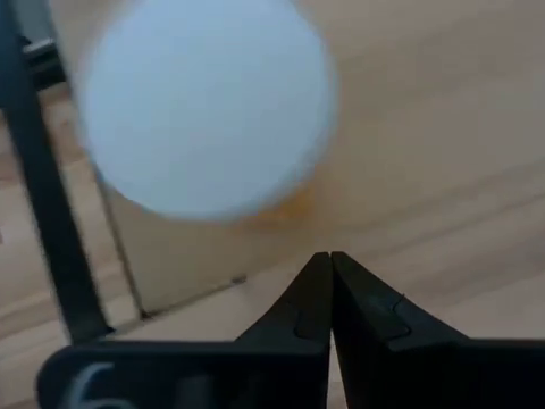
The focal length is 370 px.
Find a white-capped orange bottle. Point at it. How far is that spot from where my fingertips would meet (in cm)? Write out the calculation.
Where the fingertips would meet: at (332, 272), depth ≈ 11.0 cm
White-capped orange bottle: at (206, 108), depth ≈ 5.9 cm
Ahead = object depth − fingertip depth = 5.9 − 11.0 = -5.1 cm
Right of the fingertips ≈ -2.5 cm
Down from the fingertips ≈ -3.5 cm
Distance = √(ahead² + right² + down²) = √((-5.1)² + (-2.5)² + (-3.5)²) = 6.7 cm
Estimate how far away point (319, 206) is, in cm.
12.6
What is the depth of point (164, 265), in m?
0.126
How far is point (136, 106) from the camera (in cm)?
6.0
